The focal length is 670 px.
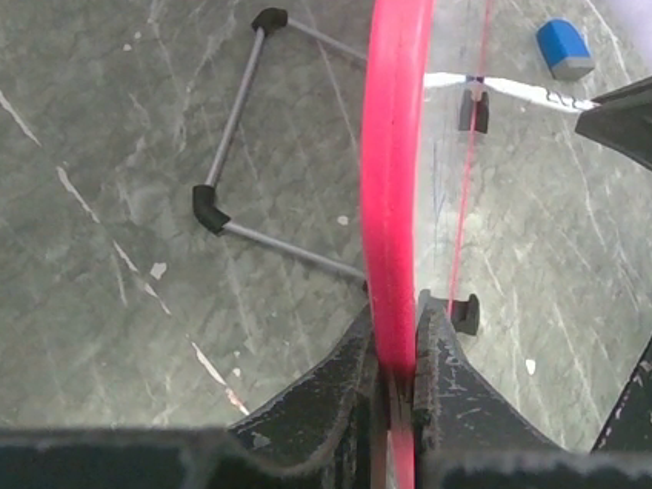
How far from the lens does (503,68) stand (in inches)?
21.01

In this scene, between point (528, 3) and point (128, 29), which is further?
point (528, 3)

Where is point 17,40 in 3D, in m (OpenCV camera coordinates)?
(-0.141, -0.095, 0.334)

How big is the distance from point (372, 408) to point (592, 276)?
0.455m

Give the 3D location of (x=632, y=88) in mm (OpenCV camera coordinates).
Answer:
(164, -84, 334)

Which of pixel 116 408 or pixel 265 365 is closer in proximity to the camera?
pixel 116 408

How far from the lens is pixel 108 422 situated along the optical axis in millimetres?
293

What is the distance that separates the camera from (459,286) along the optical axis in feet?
1.371

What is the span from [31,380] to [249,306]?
0.100 meters

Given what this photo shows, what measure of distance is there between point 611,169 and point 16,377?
1.591 feet

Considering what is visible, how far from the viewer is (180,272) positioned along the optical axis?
0.332 meters

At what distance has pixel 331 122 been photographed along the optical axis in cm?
41.6

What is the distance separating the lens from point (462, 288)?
1.378 feet

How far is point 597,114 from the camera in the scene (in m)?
0.338

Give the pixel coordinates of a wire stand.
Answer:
[236, 105]

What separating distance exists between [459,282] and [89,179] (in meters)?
0.220

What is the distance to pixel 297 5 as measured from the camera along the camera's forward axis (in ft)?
1.432

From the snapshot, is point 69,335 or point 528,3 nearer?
point 69,335
